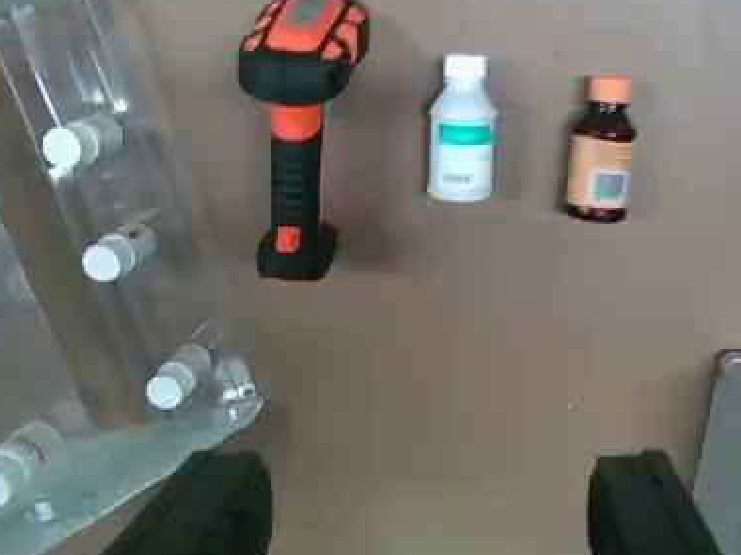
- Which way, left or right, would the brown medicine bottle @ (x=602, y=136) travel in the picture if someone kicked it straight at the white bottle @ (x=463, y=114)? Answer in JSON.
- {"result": "left"}
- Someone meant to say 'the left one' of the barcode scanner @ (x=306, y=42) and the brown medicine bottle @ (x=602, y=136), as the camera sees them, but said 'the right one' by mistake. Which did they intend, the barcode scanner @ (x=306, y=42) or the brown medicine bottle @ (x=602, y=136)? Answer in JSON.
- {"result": "the barcode scanner"}
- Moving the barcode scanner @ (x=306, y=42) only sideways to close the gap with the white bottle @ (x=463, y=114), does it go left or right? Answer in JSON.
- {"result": "right"}
